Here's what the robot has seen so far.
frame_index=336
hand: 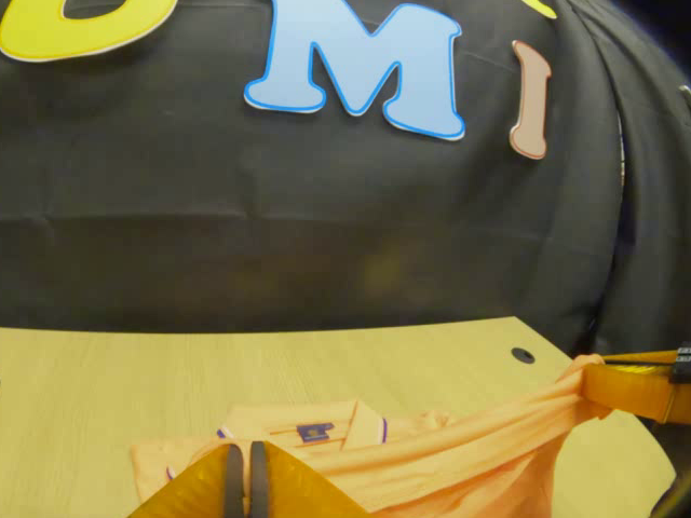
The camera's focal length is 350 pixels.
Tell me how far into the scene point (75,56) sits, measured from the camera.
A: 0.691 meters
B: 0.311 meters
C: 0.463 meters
B: 0.311 meters
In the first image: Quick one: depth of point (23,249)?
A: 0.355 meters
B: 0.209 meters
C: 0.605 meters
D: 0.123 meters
A: 0.355 meters
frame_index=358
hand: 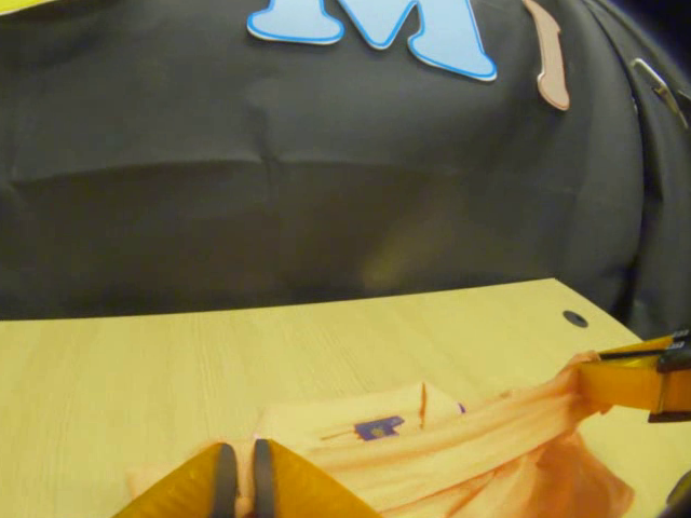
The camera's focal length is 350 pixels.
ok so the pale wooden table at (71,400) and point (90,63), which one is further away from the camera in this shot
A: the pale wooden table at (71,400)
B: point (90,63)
B: point (90,63)
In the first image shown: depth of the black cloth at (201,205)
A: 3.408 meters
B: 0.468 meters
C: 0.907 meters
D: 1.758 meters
B: 0.468 meters
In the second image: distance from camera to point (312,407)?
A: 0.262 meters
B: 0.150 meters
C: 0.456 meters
A: 0.262 meters
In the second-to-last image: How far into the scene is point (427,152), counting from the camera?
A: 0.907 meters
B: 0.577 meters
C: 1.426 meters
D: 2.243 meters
B: 0.577 meters
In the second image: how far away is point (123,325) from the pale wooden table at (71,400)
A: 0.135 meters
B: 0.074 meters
A: 0.135 meters
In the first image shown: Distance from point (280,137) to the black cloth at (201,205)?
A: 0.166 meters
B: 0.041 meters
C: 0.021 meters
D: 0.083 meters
A: 0.166 meters
